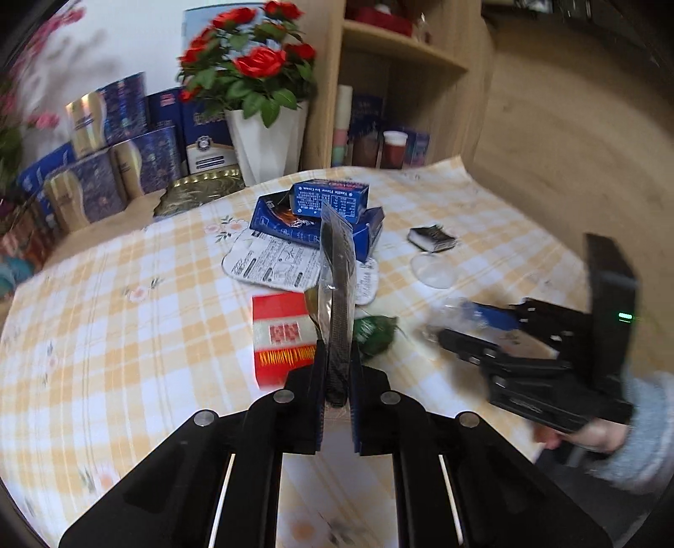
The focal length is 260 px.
Given 200 millimeters, is point (331, 159) nearer the camera than that? Return a boolean.
false
I'd like the distance from the camera to point (234, 361). [millimeters]
214 millimeters
If you measured from the camera, would point (472, 374) or point (376, 66) be closer?
point (472, 374)
Is point (446, 128) at a shallower depth than point (465, 209)? Return a boolean.
false
Work out how far point (199, 154) is from the camera's viewpoint. [millimeters]
576 millimeters
